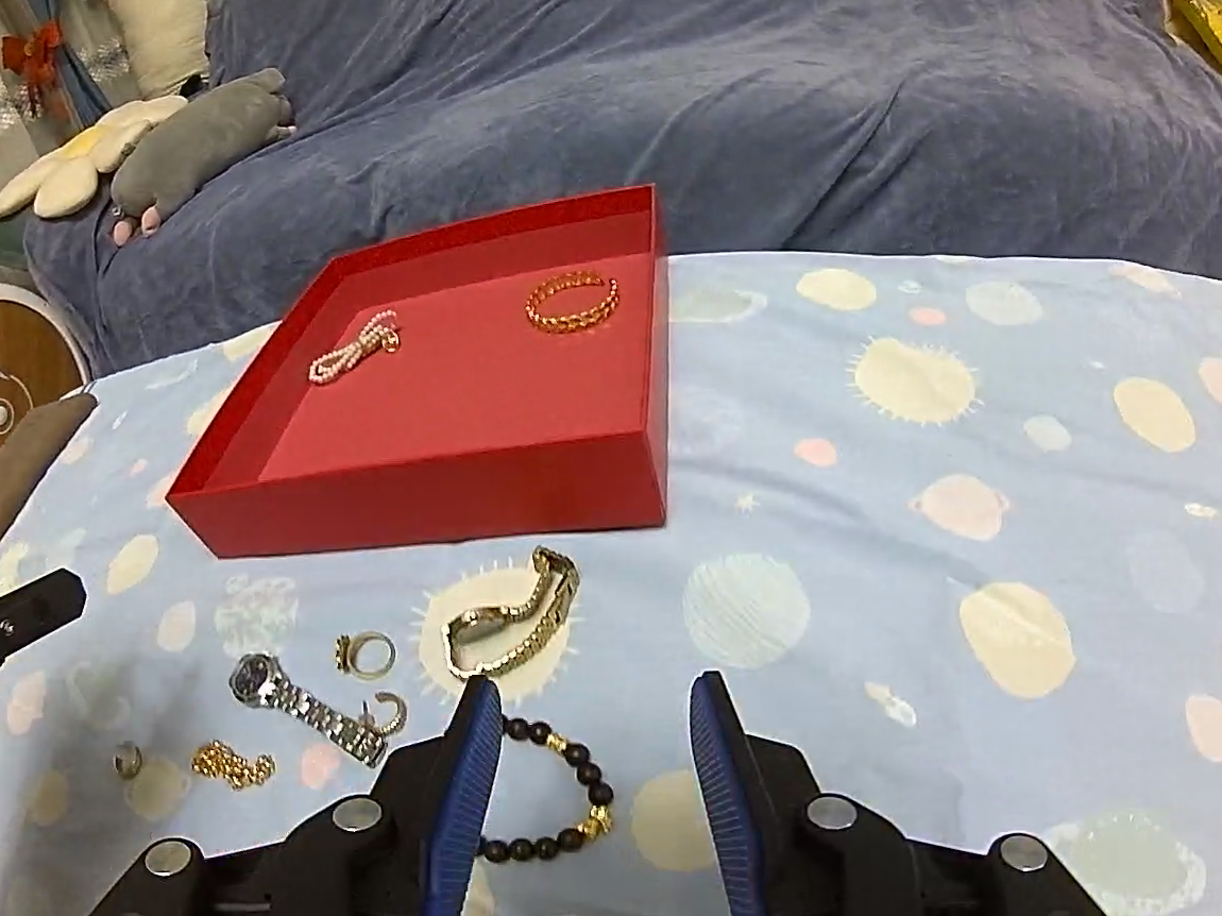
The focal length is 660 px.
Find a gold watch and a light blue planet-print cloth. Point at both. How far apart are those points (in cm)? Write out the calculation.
Gold watch: pixel (513, 627), depth ≈ 24.5 cm
Light blue planet-print cloth: pixel (1018, 521), depth ≈ 22.3 cm
Offset in the image plane ≈ 20.5 cm
Depth offset = 24.5 − 22.3 = 2.2 cm
Straight-line distance = √(offset in the image plane² + depth offset²) = √(20.5² + 2.2²) = 20.6 cm
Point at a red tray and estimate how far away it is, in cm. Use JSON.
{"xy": [434, 499], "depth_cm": 25.7}
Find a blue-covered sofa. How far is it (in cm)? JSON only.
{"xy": [699, 43], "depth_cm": 83.0}
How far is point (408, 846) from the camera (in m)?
0.074
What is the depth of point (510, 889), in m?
0.179
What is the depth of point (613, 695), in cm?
21.9
